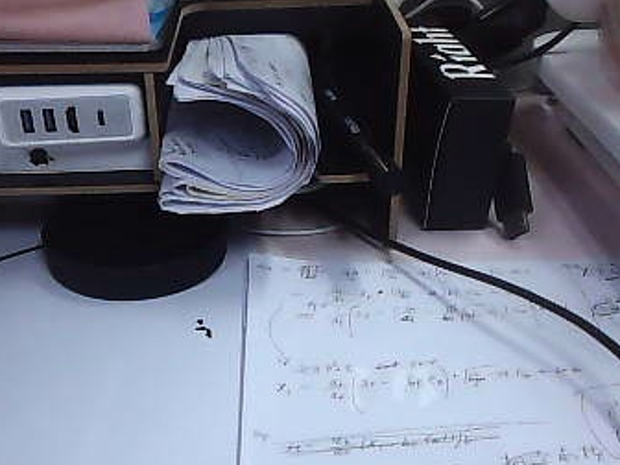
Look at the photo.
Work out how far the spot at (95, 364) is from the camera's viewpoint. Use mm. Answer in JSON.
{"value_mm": 375}
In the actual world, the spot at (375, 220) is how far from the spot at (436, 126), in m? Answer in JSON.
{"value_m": 0.064}
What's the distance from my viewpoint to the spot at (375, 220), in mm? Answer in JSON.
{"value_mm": 492}
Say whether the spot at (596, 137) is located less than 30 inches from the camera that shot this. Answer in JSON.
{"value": true}
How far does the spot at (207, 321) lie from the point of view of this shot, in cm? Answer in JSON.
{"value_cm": 40.7}
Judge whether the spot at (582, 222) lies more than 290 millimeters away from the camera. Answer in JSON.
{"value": true}
